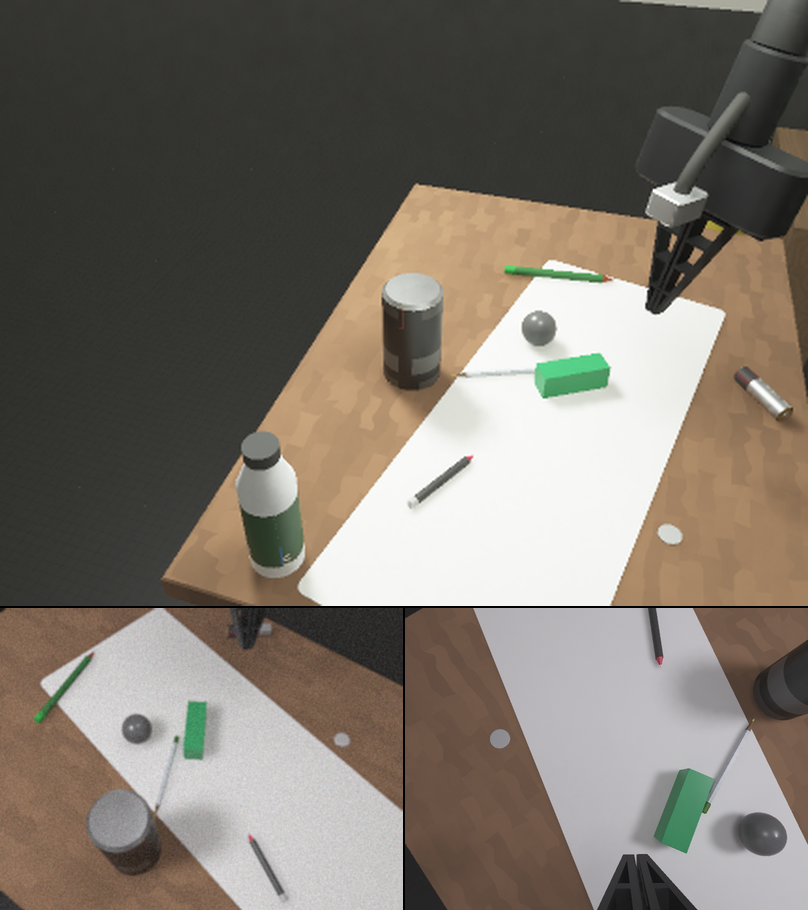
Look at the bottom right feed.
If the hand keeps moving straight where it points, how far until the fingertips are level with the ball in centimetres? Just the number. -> 10.7
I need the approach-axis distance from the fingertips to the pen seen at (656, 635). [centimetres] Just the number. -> 17.9
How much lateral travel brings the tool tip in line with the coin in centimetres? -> left: 13.5
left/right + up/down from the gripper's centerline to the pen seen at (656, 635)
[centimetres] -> right: 3.8; up: 17.8
